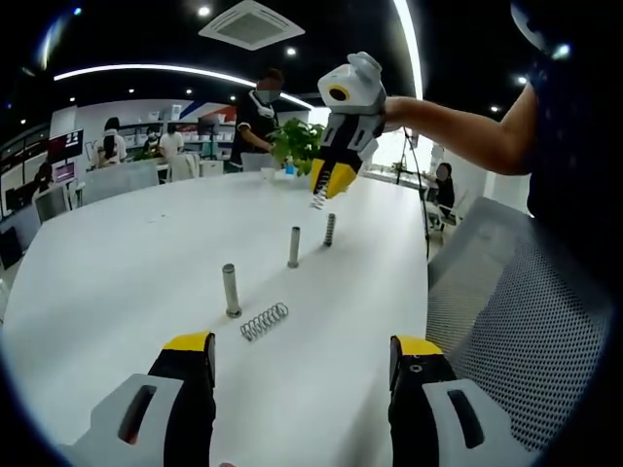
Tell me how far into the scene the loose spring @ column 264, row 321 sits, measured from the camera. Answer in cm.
Approx. 19.5 cm.
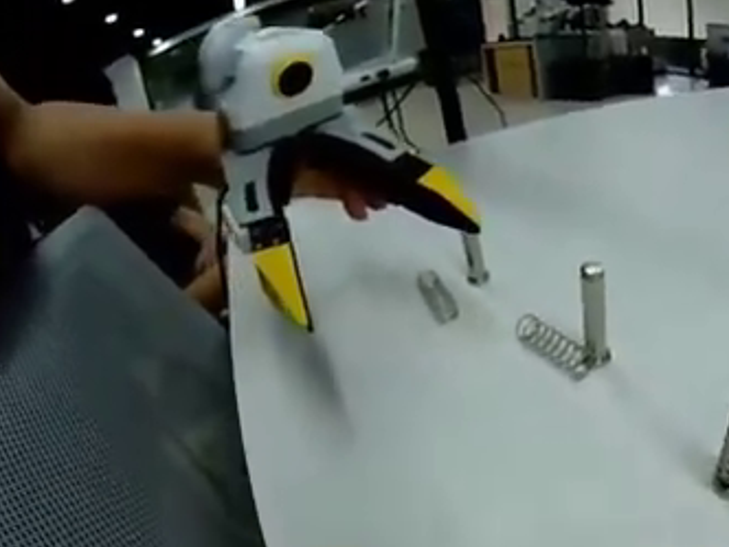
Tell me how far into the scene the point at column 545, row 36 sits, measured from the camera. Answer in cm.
Approx. 429.3 cm.
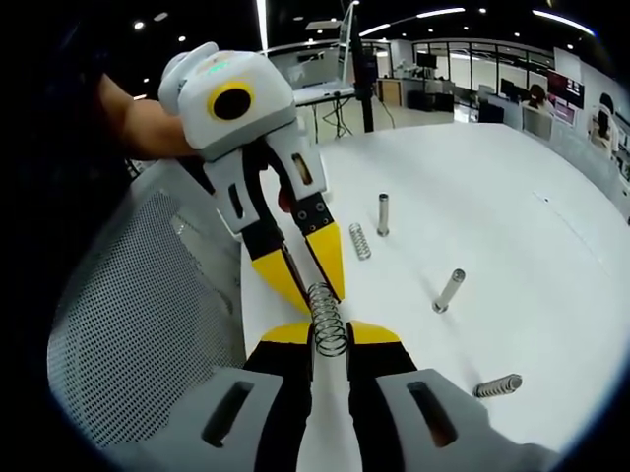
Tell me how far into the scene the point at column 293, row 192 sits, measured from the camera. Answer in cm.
Approx. 13.2 cm.
